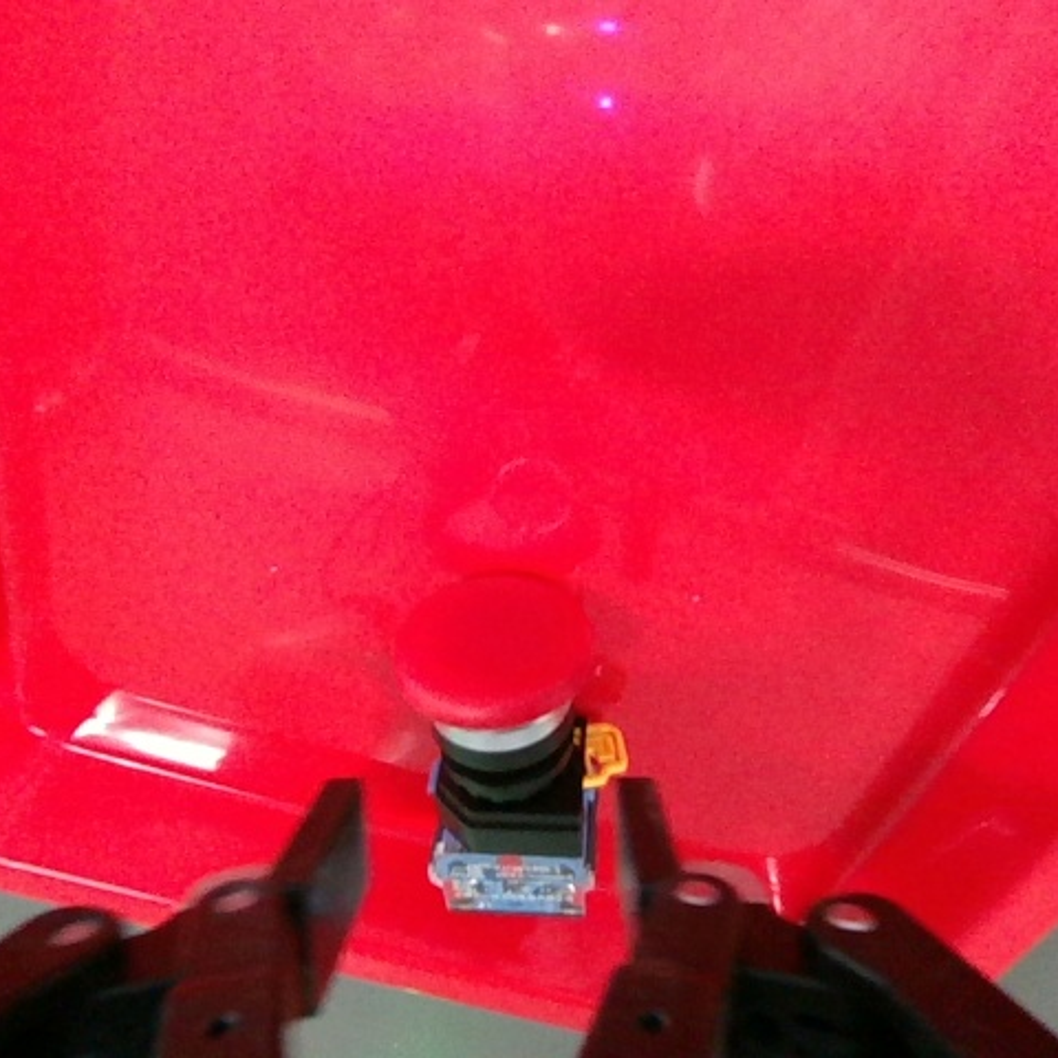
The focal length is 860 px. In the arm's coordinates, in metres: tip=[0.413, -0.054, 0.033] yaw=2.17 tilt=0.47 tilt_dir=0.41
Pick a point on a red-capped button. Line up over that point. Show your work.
Red-capped button: at (497, 649)
Where the gripper would land: (496, 831)
Gap right in the image ≈ 0.000 m
Gap up in the image ≈ 0.037 m
Image right, in the arm's axes = (cos(yaw), sin(yaw)) = (cos(2.17), sin(2.17)) = (-0.564, 0.826)
Image up, in the arm's axes = (-sin(yaw), cos(yaw)) = (-0.826, -0.564)
Move = gap right × image right + gap up × image up = 0.000 × (-0.564, 0.826) + 0.037 × (-0.826, -0.564) = (-0.031, -0.021) m
New position = tip + move = (0.413, -0.054) + (-0.031, -0.021) = (0.382, -0.075) m
Distance to move = √((-0.031)² + (-0.021)²) = 0.037 m
Lined up to begin with (within 0.02 m)? 0.037 ≥ 0.02, so no
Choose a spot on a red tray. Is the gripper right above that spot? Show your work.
Red tray: at (799, 329)
Where the gripper would land: (496, 831)
Gap right in the image ≈ 0.051 m
Gap up in the image ≈ 0.094 m
Image right, in the arm's axes = (cos(yaw), sin(yaw)) = (cos(2.17), sin(2.17)) = (-0.564, 0.826)
Image up, in the arm's axes = (-sin(yaw), cos(yaw)) = (-0.826, -0.564)
Move = gap right × image right + gap up × image up = 0.051 × (-0.564, 0.826) + 0.094 × (-0.826, -0.564) = (-0.106, -0.011) m
New position = tip + move = (0.413, -0.054) + (-0.106, -0.011) = (0.307, -0.065) m
Distance to move = √((-0.106)² + (-0.011)²) = 0.107 m
Lined up (within 0.02 m)? 0.107 ≥ 0.02, so no
